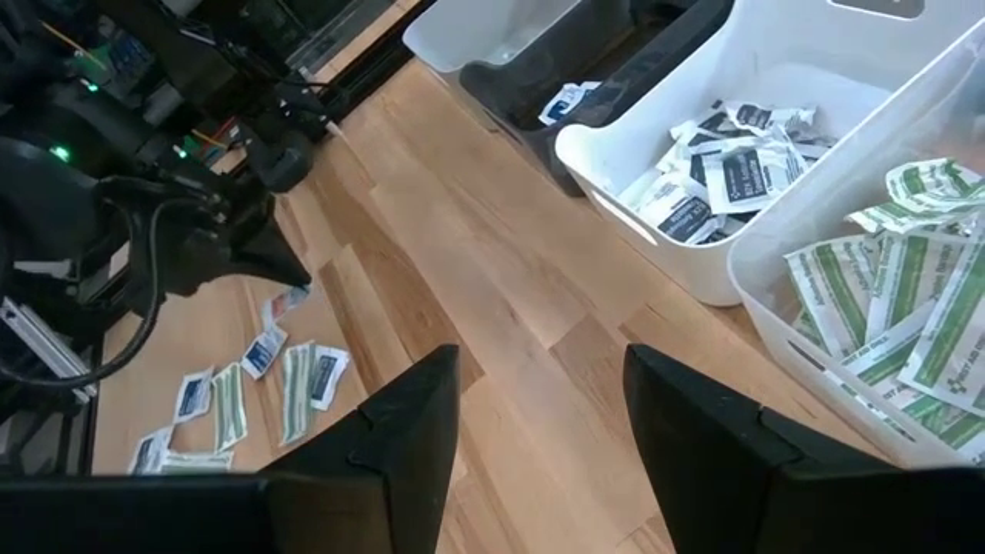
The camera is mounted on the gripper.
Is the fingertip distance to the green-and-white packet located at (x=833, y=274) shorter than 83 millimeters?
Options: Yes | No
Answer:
No
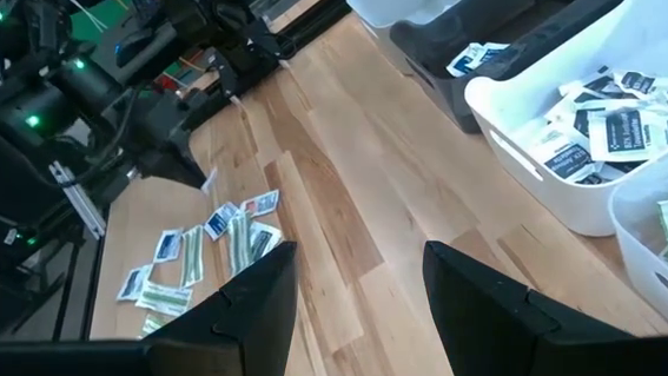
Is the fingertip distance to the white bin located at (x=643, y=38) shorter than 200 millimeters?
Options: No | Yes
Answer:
No
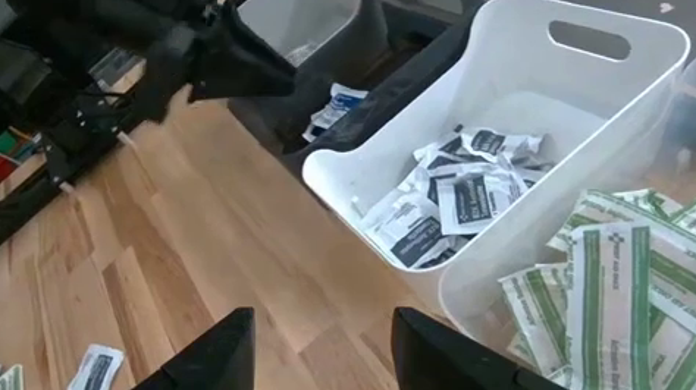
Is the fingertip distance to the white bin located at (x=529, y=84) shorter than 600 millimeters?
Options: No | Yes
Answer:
Yes
